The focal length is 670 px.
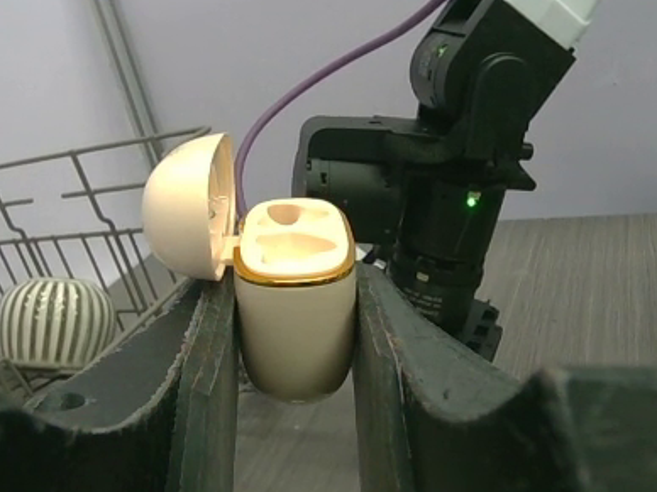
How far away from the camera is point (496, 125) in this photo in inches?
13.27

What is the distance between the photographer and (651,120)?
0.71 metres

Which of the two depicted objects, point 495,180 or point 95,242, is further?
point 95,242

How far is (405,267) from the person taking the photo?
0.39 meters

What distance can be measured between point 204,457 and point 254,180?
0.89 metres

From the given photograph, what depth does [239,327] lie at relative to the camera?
0.12 metres

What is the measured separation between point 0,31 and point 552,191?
2.307 feet

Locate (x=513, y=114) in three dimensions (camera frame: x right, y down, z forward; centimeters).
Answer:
(9.4, -6.7, 33.6)

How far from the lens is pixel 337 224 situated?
12.9cm

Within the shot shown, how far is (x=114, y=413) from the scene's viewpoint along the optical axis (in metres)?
0.07

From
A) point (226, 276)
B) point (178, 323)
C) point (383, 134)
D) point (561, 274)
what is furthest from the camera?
point (561, 274)

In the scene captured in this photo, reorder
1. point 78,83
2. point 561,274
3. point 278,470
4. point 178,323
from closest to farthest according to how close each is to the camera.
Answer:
point 178,323 < point 278,470 < point 561,274 < point 78,83

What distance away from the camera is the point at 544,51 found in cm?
33.7

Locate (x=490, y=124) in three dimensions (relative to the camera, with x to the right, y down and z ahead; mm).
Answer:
(82, -62, 336)

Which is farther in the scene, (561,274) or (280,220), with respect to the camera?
(561,274)

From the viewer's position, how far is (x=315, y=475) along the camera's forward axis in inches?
19.08

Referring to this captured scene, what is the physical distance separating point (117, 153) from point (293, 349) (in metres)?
0.91

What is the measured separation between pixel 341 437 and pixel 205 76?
58.6 cm

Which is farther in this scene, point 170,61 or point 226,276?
point 170,61

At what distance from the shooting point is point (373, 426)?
96 mm

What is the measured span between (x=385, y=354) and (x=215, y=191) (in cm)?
4.9

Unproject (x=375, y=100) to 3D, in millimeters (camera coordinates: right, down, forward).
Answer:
(58, -183, 825)

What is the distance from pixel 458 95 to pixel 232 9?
599mm
